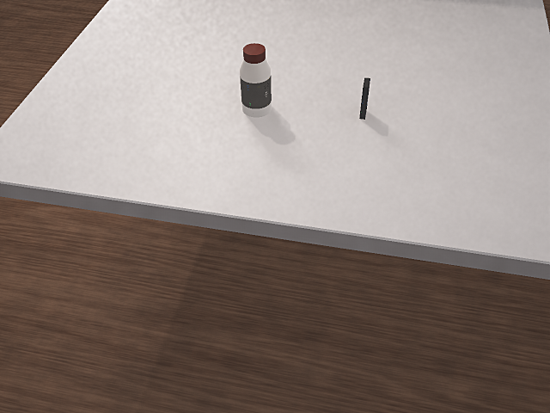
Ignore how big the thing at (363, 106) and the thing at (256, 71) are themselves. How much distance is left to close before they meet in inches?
5
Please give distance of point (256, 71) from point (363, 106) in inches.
6
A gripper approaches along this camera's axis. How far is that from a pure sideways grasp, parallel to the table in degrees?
46
